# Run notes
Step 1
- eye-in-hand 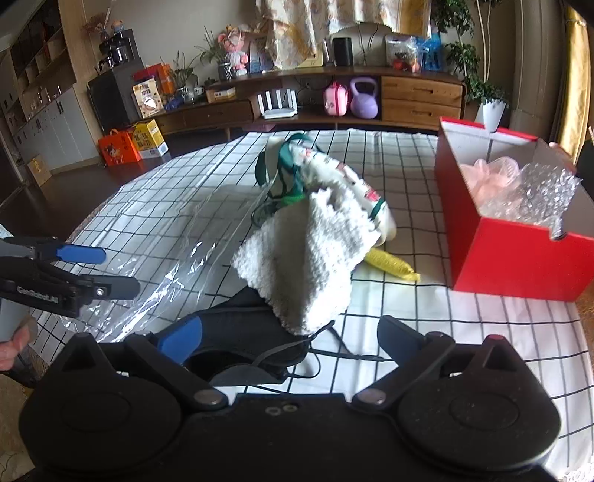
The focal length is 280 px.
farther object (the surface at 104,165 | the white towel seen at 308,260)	surface at 104,165
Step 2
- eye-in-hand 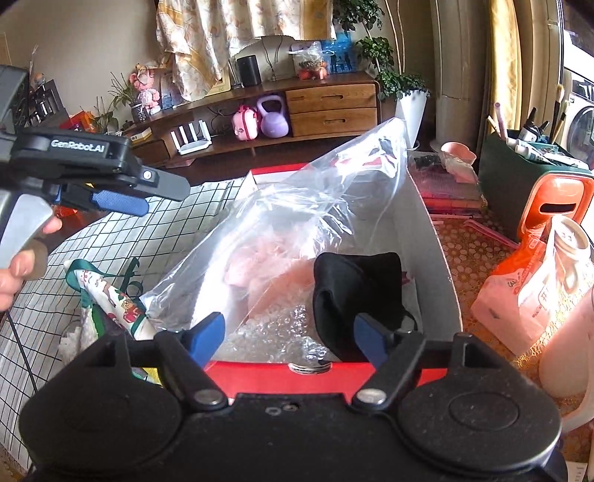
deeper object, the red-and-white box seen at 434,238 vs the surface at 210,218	surface at 210,218
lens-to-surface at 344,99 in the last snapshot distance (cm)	130.3
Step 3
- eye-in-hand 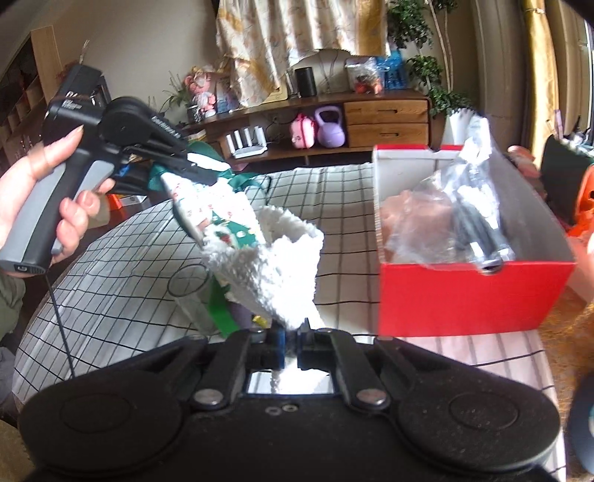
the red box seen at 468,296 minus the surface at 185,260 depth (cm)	-24.3
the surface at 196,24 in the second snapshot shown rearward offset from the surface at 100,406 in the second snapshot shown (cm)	111.6
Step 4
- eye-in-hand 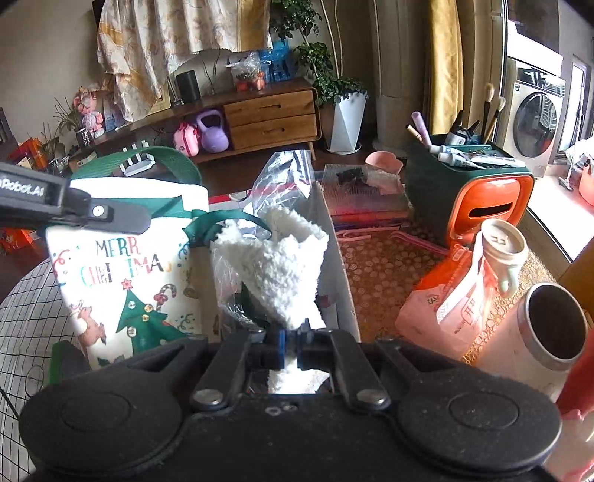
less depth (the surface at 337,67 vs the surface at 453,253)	surface at 453,253
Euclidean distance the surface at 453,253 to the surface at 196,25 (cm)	167.5
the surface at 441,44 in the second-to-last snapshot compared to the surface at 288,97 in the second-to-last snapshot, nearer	surface at 441,44 in the second-to-last snapshot
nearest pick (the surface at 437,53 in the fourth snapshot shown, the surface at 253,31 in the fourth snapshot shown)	surface at 437,53 in the fourth snapshot shown
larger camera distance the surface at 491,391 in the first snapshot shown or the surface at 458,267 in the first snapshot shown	surface at 458,267 in the first snapshot shown
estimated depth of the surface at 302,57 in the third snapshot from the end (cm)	123.9
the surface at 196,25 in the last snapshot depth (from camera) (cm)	108.9
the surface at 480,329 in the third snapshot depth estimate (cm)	23.1
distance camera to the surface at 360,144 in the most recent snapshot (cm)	163.6
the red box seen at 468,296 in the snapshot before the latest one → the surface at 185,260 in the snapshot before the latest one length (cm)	41.5
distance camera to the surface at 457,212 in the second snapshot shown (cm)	38.6
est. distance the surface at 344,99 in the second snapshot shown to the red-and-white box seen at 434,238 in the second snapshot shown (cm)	135.8
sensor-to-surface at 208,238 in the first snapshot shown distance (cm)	38.7
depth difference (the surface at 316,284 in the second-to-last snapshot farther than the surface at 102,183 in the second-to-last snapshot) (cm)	15.8
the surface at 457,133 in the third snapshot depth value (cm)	132.3
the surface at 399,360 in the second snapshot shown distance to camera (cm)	7.2
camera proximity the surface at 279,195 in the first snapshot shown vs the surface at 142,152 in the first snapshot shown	surface at 279,195 in the first snapshot shown
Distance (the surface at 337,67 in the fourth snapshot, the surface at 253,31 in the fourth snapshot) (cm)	52.8
